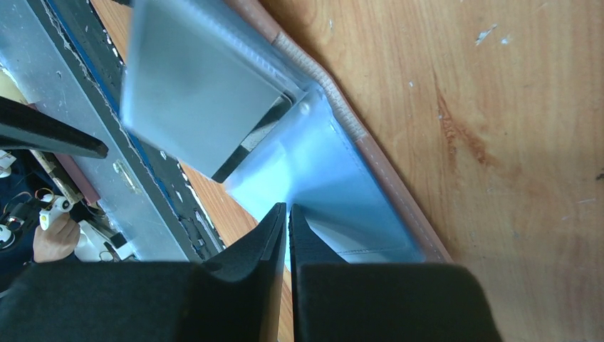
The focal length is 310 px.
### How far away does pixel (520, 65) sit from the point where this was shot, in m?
Somewhere near 0.068 m.

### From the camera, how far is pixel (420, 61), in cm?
About 8.2 cm from the camera.

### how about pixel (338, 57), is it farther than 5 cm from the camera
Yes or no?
Yes

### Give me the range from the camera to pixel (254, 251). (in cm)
It's about 8.6 cm away.

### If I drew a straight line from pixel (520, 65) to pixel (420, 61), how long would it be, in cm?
Straight line: 2.3 cm.

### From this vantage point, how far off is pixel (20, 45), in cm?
That's 37.6 cm.

